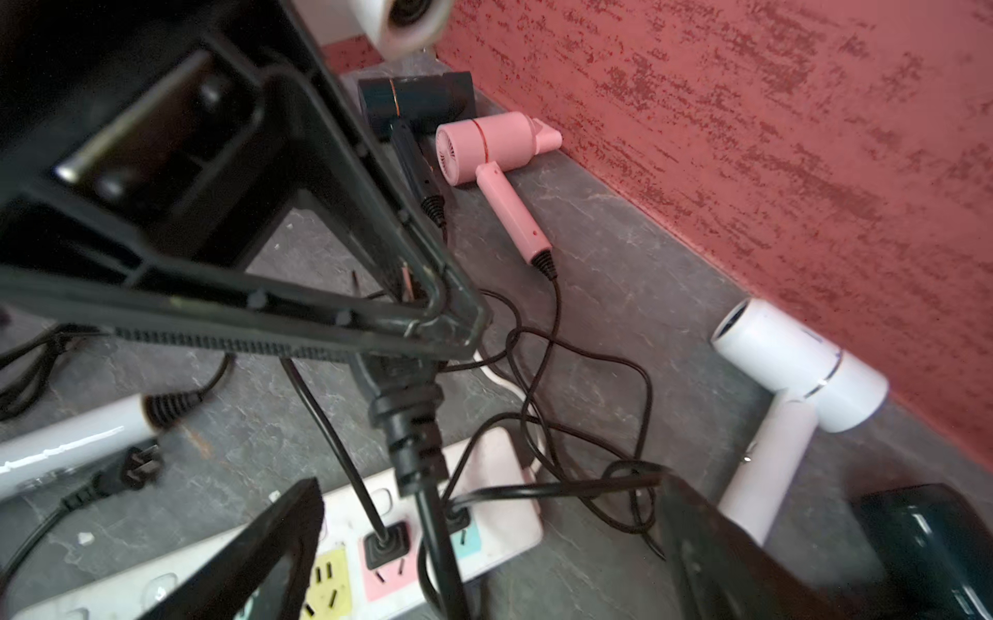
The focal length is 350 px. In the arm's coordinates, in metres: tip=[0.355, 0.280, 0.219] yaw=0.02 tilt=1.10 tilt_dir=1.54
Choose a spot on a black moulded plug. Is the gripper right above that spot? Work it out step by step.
Black moulded plug: at (408, 430)
Spot straight below the gripper: (467, 545)
Offset right in the picture ≈ -0.021 m
Offset up in the picture ≈ 0.007 m
Picture right, in the arm's axes = (cos(yaw), sin(yaw)) = (cos(0.02), sin(0.02)) = (1.000, 0.020)
Picture up, in the arm's axes = (-sin(yaw), cos(yaw)) = (-0.020, 1.000)
Move = offset right × picture right + offset up × picture up = -0.021 × (1.000, 0.020) + 0.007 × (-0.020, 1.000) = (-0.021, 0.007) m
Goal = tip + move = (0.355, 0.280) + (-0.021, 0.007) = (0.334, 0.287) m
Distance to move = √((-0.021)² + 0.007²) = 0.022 m
Lined up (within 0.02 m)? 0.022 ≥ 0.02, so no
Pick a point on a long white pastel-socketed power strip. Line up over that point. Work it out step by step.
Long white pastel-socketed power strip: at (508, 529)
Spot straight below the gripper: (467, 545)
Offset right in the picture ≈ 0.029 m
Offset up in the picture ≈ 0.008 m
Picture right, in the arm's axes = (cos(yaw), sin(yaw)) = (cos(0.02), sin(0.02)) = (1.000, 0.020)
Picture up, in the arm's axes = (-sin(yaw), cos(yaw)) = (-0.020, 1.000)
Move = offset right × picture right + offset up × picture up = 0.029 × (1.000, 0.020) + 0.008 × (-0.020, 1.000) = (0.029, 0.009) m
Goal = tip + move = (0.355, 0.280) + (0.029, 0.009) = (0.384, 0.289) m
Distance to move = √(0.029² + 0.009²) = 0.030 m
Lined up before moving (within 0.02 m)? 0.030 ≥ 0.02, so no
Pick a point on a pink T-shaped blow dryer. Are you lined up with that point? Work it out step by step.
Pink T-shaped blow dryer: at (494, 141)
Spot straight below the gripper: (467, 545)
Offset right in the picture ≈ 0.014 m
Offset up in the picture ≈ 0.379 m
Picture right, in the arm's axes = (cos(yaw), sin(yaw)) = (cos(0.02), sin(0.02)) = (1.000, 0.020)
Picture up, in the arm's axes = (-sin(yaw), cos(yaw)) = (-0.020, 1.000)
Move = offset right × picture right + offset up × picture up = 0.014 × (1.000, 0.020) + 0.379 × (-0.020, 1.000) = (0.006, 0.379) m
Goal = tip + move = (0.355, 0.280) + (0.006, 0.379) = (0.361, 0.659) m
Distance to move = √(0.006² + 0.379²) = 0.379 m
Lined up (within 0.02 m)? 0.379 ≥ 0.02, so no
